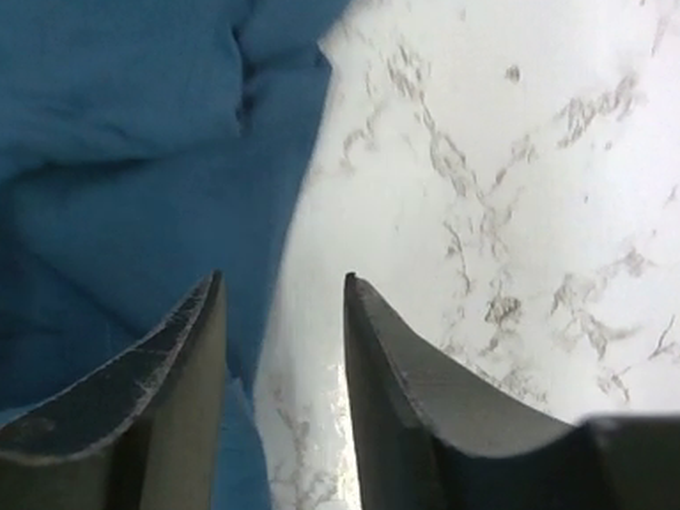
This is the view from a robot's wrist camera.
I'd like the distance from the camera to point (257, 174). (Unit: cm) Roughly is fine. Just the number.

21

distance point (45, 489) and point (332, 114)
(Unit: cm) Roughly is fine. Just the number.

20

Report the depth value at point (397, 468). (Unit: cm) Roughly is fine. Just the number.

8

